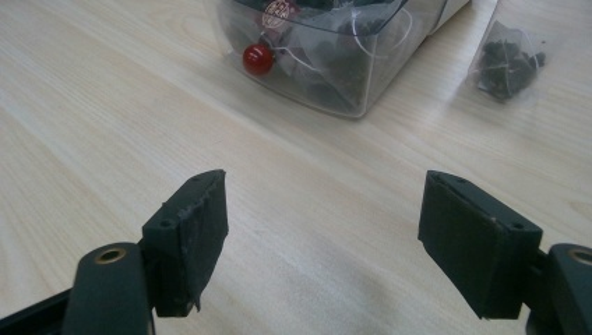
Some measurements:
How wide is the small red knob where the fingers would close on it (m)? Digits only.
0.016

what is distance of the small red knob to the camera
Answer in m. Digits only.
0.164

